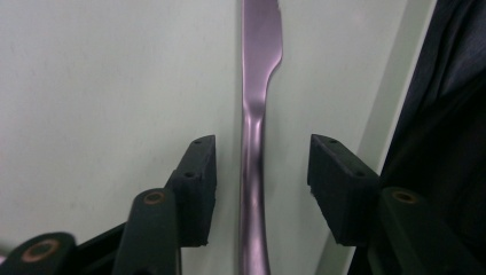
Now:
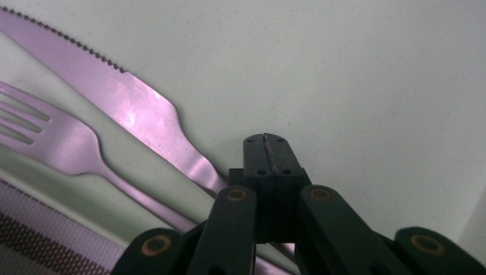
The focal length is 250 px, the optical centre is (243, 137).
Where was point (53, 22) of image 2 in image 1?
out of view
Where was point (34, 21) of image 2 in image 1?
out of view
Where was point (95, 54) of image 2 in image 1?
out of view
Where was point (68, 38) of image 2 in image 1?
out of view
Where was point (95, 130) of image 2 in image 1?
out of view
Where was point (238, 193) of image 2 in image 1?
on the gripper
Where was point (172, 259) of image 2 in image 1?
on the gripper
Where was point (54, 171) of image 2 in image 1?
out of view
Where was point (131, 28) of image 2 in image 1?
out of view
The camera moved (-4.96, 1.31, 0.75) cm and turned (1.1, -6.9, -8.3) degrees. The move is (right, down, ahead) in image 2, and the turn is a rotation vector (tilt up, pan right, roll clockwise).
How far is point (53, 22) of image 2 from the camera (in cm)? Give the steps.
Same point in image 1: out of view, so can't triangulate
Depth by eye ≈ 11.1 cm
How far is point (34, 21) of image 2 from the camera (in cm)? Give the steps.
Same point in image 1: out of view, so can't triangulate
Depth by eye ≈ 11.1 cm
